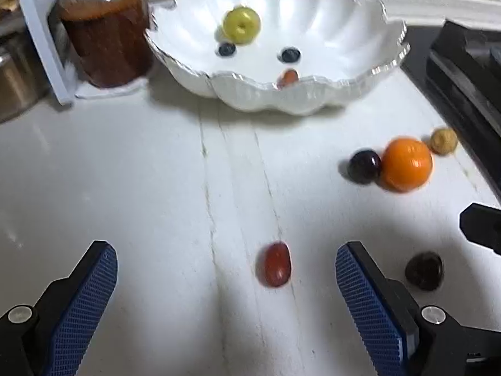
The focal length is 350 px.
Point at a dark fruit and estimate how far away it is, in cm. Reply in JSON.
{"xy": [424, 269], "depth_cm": 18.9}
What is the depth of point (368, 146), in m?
0.30
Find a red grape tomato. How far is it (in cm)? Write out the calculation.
Location: (274, 264)
Edges: (277, 242), (277, 287)
Size in the image = 287 − 242 = 45 px
Physical size ≈ 2.9 cm
Depth = focal length × physical size ÷ size in the image = 350 × 2.9 ÷ 45 = 22.6 cm
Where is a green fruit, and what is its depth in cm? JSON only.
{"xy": [241, 24], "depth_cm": 39.5}
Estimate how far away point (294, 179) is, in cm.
27.8
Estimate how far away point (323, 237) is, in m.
0.24
